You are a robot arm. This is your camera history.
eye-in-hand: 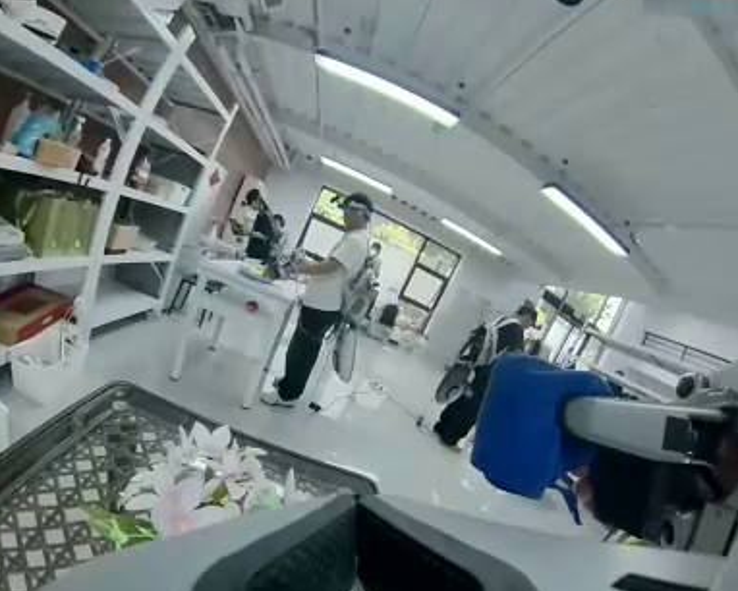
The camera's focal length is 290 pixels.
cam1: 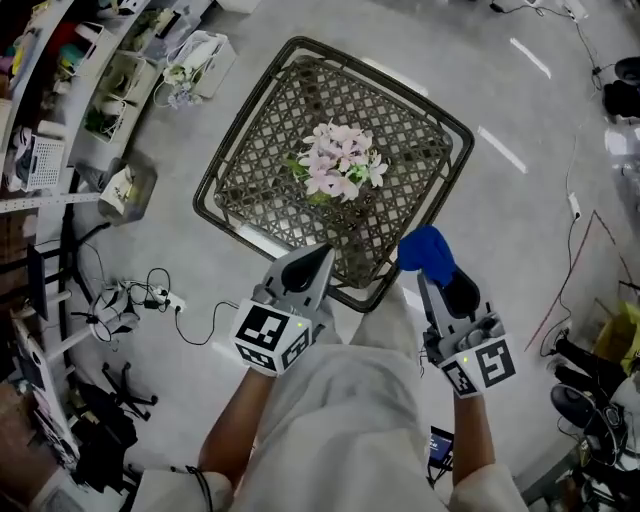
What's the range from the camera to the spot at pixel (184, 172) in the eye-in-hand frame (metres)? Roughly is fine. 2.2 metres.
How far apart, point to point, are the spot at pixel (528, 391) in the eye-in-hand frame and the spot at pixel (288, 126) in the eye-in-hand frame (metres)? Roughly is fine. 4.9 metres.
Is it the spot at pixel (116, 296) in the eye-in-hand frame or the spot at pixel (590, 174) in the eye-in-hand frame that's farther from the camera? The spot at pixel (590, 174) in the eye-in-hand frame.
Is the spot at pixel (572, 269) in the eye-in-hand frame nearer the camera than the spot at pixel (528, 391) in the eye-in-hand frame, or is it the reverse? The spot at pixel (528, 391) in the eye-in-hand frame.
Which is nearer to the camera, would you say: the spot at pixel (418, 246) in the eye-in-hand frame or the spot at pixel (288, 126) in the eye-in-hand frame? The spot at pixel (288, 126) in the eye-in-hand frame.
